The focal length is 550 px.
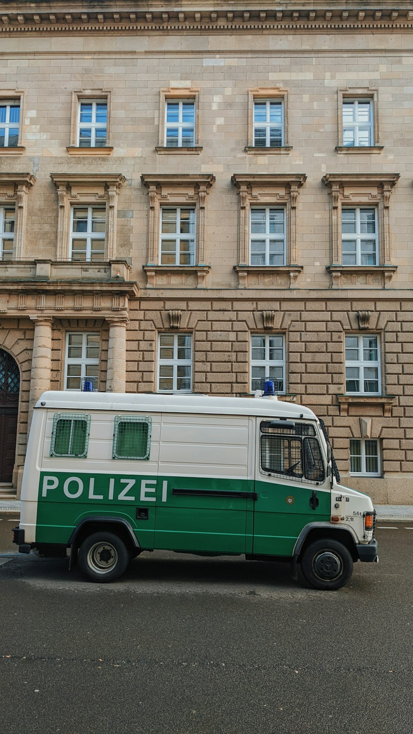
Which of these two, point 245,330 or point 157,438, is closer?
point 157,438

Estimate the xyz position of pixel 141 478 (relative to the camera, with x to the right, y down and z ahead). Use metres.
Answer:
(-0.95, 1.63, 8.05)

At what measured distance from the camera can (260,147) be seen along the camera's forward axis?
19438 millimetres

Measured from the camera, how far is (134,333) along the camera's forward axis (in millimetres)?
18766

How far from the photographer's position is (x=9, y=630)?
5.97 m

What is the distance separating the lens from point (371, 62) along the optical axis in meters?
19.8

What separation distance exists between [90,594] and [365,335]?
46.1 ft

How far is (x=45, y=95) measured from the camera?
20.2m

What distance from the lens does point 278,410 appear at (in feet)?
26.8

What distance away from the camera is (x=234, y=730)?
13.1ft

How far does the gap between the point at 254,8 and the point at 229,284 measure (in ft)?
33.2

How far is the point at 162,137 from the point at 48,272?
257 inches

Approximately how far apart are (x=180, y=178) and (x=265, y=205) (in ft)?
10.2

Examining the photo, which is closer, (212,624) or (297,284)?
(212,624)

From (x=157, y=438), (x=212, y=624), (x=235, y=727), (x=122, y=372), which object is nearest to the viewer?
(x=235, y=727)

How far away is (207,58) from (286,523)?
18.2 m

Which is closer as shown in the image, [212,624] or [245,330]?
[212,624]

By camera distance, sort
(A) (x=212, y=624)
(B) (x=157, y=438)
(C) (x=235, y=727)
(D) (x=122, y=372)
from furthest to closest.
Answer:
(D) (x=122, y=372) → (B) (x=157, y=438) → (A) (x=212, y=624) → (C) (x=235, y=727)

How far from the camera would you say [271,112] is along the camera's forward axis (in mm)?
19984

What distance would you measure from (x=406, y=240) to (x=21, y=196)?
13539 millimetres

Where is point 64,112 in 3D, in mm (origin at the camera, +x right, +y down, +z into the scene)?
(-5200, -9321, 20078)

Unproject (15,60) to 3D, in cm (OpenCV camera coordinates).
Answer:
(-705, -1135, 2033)

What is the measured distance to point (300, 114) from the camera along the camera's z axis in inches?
776
